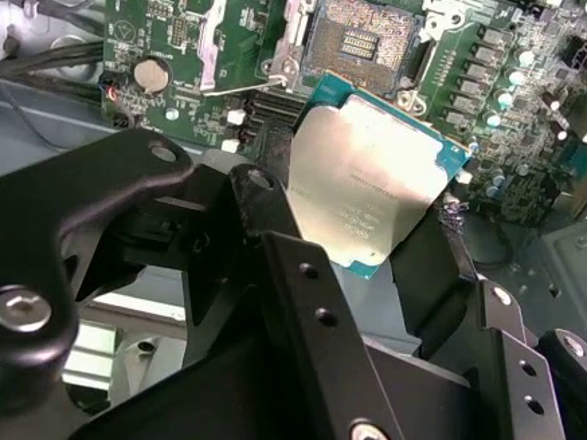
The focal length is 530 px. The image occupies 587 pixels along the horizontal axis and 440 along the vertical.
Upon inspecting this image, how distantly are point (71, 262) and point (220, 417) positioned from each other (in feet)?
0.119

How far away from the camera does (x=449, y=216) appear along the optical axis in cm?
14.2

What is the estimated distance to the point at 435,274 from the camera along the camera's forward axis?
131mm

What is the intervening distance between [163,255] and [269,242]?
3.0 centimetres

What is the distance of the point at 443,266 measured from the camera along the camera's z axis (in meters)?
0.129

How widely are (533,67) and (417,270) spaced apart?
0.724 feet

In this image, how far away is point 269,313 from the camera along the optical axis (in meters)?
0.082

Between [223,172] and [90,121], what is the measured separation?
25.5 cm

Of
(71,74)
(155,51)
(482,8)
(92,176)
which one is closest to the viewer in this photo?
(92,176)

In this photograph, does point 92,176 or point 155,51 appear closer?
point 92,176

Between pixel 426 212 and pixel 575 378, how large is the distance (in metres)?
0.057

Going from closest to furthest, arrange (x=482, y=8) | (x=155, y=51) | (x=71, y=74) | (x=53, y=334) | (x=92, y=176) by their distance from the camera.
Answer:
1. (x=53, y=334)
2. (x=92, y=176)
3. (x=482, y=8)
4. (x=155, y=51)
5. (x=71, y=74)

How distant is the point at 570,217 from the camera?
12.90 inches

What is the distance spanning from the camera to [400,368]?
86 mm

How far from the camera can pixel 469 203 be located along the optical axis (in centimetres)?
36.1

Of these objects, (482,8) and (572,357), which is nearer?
(572,357)

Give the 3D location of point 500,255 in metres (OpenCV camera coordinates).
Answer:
(0.132, 0.023, 0.334)

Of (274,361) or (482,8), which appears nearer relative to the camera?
(274,361)

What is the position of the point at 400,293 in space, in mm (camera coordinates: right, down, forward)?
(29, 20, 144)

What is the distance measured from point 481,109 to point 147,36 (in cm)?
20.3

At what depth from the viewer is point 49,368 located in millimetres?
61

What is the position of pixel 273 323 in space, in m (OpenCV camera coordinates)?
(-0.003, 0.015, 0.079)

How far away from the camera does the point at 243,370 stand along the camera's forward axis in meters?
0.074
